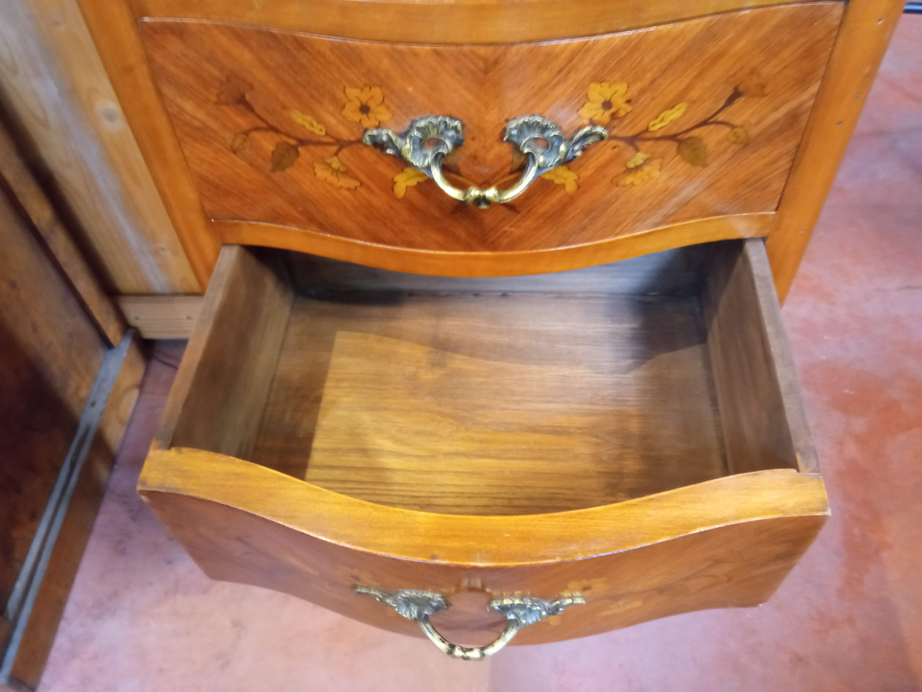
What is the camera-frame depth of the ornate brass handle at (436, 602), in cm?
45.2
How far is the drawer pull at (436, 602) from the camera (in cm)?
45.2
